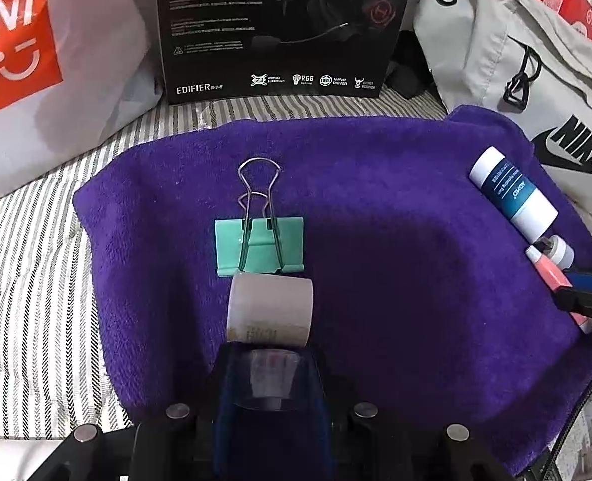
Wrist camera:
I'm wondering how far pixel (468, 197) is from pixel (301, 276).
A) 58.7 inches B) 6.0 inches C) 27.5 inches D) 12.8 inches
B) 6.0 inches
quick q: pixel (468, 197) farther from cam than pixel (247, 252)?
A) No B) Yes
B) Yes
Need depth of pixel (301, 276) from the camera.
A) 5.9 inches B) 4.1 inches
A) 5.9 inches
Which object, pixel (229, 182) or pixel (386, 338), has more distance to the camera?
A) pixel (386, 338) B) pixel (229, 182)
B) pixel (229, 182)
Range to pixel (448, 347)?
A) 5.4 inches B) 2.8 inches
A) 5.4 inches
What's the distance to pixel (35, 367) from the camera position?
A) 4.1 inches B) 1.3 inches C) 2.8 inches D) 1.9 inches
A) 4.1 inches
